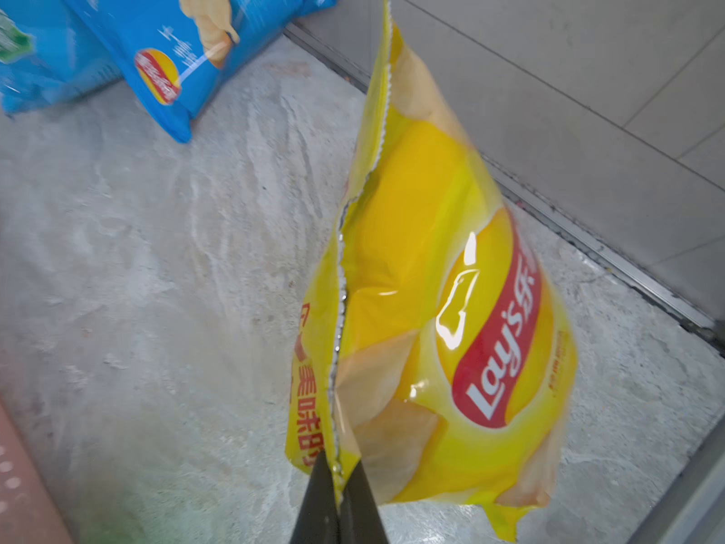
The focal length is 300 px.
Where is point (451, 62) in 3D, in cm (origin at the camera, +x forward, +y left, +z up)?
(28.0, -7.5, 16.8)

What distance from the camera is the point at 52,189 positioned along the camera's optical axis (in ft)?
0.97

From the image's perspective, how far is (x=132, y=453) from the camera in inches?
8.98

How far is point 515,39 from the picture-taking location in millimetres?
232

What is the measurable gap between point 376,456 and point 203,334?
22.3cm

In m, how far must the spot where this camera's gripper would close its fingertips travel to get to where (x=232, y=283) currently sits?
0.21

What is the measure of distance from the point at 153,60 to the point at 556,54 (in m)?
0.31

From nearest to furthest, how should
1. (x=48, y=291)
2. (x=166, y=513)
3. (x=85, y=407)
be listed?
1. (x=166, y=513)
2. (x=85, y=407)
3. (x=48, y=291)

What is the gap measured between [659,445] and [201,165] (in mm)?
422

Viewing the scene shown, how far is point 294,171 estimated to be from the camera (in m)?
0.29

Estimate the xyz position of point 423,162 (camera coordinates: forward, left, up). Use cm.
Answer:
(9.3, -1.7, 3.0)

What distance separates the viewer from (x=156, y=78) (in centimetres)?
26.0

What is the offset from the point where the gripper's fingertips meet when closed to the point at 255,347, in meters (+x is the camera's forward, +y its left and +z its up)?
(0.154, 0.082, -0.005)

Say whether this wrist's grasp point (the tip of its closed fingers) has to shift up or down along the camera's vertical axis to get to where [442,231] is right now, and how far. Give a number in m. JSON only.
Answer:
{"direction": "up", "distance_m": 0.066}

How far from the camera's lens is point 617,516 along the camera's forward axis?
0.21 meters

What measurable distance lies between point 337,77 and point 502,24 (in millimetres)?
149

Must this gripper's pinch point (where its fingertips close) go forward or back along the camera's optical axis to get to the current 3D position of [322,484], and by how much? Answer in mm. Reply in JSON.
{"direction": "back", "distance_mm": 23}

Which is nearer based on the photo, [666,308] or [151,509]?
[151,509]

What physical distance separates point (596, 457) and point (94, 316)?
1.371 feet

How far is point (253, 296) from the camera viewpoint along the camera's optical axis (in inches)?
10.15

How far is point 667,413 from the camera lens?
0.22m

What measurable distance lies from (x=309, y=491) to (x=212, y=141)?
32.1 centimetres

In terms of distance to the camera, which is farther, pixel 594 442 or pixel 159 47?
pixel 159 47

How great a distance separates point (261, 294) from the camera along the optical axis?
25.8 centimetres

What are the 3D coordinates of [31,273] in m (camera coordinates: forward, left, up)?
(0.273, 0.330, 0.000)

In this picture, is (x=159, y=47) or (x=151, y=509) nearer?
(x=151, y=509)

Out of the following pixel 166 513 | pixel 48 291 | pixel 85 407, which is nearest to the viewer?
pixel 166 513
